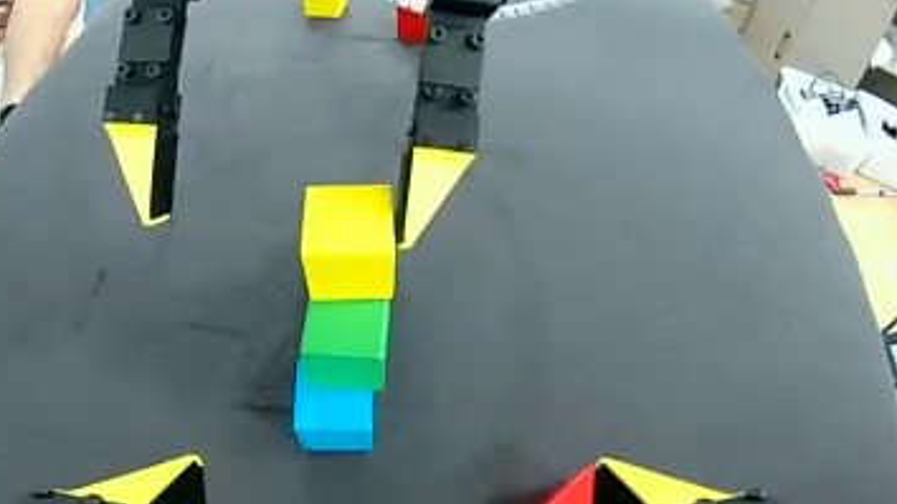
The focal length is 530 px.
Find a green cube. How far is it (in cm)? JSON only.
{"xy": [348, 330], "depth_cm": 18.9}
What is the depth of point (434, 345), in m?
0.253
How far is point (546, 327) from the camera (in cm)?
25.8
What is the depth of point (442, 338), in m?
0.256
